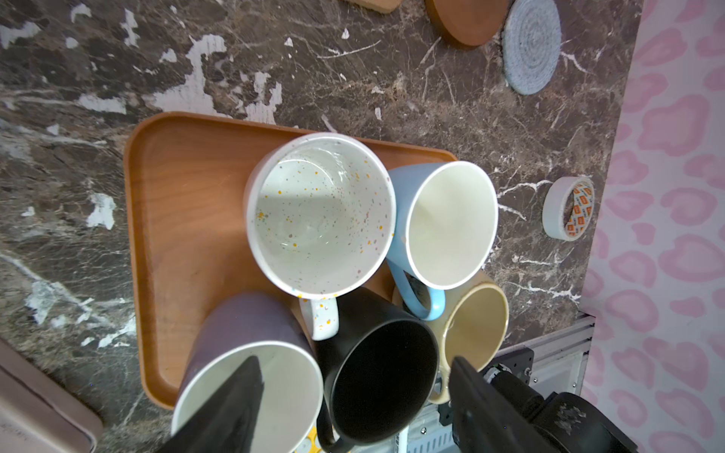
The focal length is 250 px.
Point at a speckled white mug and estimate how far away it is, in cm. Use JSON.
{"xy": [318, 192], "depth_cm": 22.8}
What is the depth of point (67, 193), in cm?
16.9
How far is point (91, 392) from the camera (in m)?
0.193
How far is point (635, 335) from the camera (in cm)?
48.0
